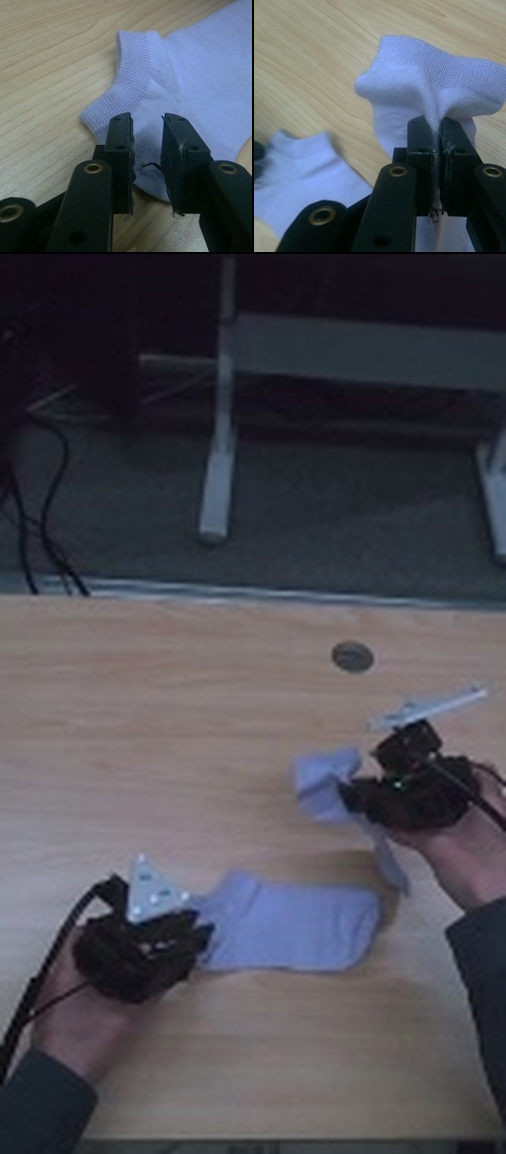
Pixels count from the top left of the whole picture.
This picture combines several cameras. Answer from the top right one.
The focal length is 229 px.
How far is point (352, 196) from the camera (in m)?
0.192
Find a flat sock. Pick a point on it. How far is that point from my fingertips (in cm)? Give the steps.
Where the fingertips would meet: at (427, 139), depth ~ 11.2 cm
Flat sock: at (308, 162), depth ~ 20.1 cm
Forward = object depth - fingertip depth = 20.1 - 11.2 = 8.9 cm
Right of the fingertips ~ -9.8 cm
Down from the fingertips ~ 2.6 cm
Straight-line distance = sqrt(forward**2 + right**2 + down**2) = sqrt(8.9**2 + (-9.8)**2 + 2.6**2) = 13.5 cm
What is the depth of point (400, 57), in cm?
9.6
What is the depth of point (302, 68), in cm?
25.2
